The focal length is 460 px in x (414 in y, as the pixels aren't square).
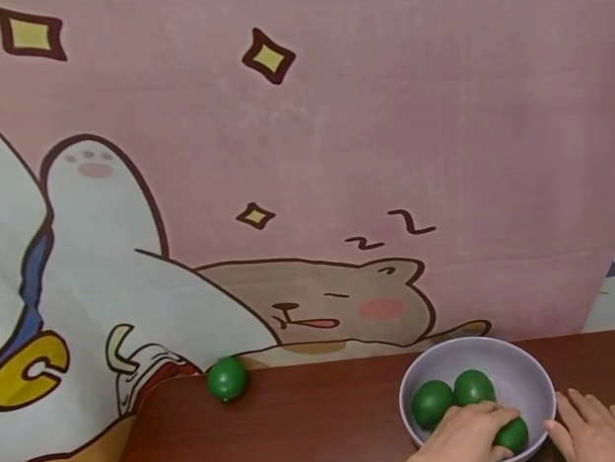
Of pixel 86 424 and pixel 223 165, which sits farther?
pixel 86 424

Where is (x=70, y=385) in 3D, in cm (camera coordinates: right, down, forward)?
(-29.7, 22.2, 65.3)

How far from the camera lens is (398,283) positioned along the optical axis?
0.60m

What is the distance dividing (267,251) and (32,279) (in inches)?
10.59

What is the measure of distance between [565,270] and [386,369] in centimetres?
34.2

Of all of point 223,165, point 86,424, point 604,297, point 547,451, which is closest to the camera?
point 223,165

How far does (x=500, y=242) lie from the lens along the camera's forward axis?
527mm

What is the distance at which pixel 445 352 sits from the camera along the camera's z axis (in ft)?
2.05

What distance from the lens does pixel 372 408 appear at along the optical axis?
684 mm

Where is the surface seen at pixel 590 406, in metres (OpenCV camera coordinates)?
(0.349, 0.241, 0.500)

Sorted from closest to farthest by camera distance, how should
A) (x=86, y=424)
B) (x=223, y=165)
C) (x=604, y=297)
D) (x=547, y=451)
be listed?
(x=223, y=165), (x=547, y=451), (x=604, y=297), (x=86, y=424)

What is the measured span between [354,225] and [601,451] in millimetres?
386

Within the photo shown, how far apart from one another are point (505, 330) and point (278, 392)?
386mm

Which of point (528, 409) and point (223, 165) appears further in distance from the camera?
point (528, 409)

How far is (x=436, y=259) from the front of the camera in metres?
0.56

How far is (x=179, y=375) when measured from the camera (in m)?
0.84

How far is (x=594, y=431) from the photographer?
1.454 feet

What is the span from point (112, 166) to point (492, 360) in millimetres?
523

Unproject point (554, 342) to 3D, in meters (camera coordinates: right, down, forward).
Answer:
(0.398, 0.199, 0.677)

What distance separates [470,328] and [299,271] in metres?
0.29

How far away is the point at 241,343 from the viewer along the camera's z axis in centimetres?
75.6

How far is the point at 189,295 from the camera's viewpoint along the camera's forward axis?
0.66 meters
